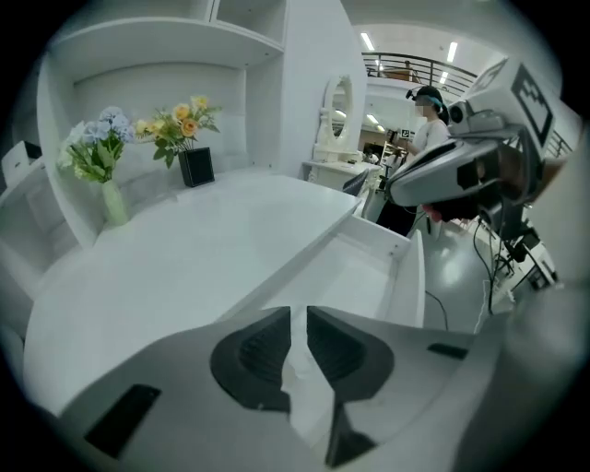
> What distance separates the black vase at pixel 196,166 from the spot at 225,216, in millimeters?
265
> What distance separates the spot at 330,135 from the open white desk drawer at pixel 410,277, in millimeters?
1289
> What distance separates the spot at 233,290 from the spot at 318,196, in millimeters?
335
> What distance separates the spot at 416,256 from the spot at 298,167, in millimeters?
989
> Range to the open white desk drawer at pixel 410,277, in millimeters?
235
